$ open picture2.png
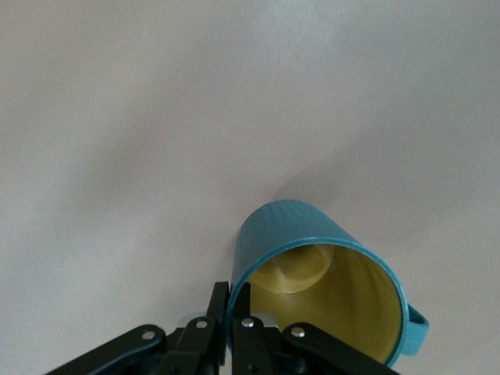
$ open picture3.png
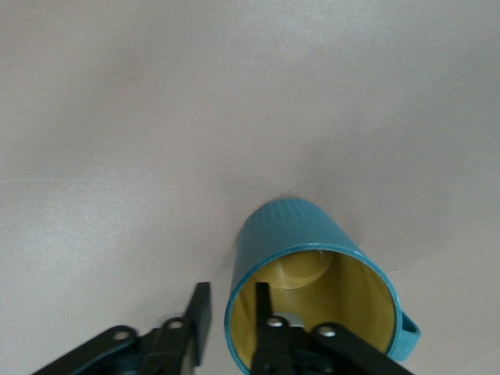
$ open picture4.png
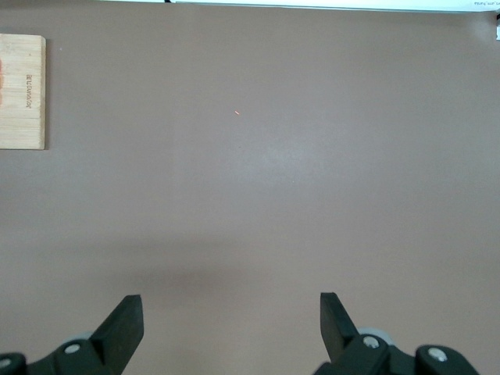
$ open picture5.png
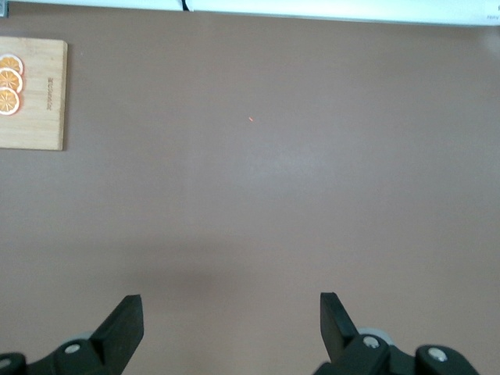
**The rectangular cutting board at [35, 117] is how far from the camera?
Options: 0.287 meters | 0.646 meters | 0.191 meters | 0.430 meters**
0.646 meters

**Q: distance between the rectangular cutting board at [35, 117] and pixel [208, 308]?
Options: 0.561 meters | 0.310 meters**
0.561 meters

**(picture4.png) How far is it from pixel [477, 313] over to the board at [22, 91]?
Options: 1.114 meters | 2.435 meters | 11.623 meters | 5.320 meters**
1.114 meters

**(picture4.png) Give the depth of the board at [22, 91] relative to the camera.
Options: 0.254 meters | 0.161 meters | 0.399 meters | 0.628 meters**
0.628 meters

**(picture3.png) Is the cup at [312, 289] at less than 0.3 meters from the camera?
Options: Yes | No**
Yes

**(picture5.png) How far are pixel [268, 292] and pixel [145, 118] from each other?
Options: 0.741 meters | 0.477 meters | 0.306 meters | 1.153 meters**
0.477 meters

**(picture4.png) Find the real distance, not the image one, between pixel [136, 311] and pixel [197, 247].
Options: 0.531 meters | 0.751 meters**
0.531 meters

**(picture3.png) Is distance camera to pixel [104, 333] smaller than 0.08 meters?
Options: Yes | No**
No

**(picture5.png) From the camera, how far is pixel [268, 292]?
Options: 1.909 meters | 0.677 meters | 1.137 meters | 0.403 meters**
0.677 meters

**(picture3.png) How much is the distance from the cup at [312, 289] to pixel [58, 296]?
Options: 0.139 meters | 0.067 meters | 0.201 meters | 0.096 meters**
0.201 meters

